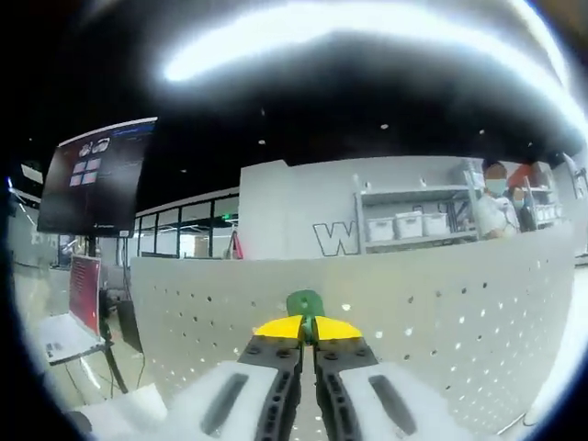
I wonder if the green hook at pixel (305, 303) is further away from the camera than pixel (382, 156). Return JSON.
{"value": false}

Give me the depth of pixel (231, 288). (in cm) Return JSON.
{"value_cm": 15.9}

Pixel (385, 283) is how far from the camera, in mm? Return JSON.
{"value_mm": 132}

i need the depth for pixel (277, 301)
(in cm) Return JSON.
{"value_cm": 14.8}

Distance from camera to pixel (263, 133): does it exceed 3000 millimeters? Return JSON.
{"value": false}

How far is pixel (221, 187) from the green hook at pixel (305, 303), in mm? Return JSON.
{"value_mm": 3924}

